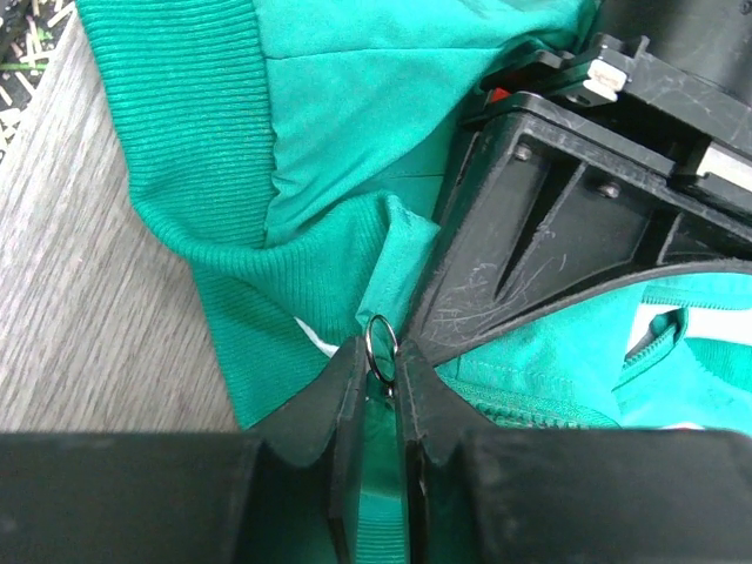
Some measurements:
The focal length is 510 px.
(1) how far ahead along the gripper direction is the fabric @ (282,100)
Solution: Looks like 4.2 centimetres.
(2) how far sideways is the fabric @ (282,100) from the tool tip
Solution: Roughly 2.5 centimetres left for the fabric @ (282,100).
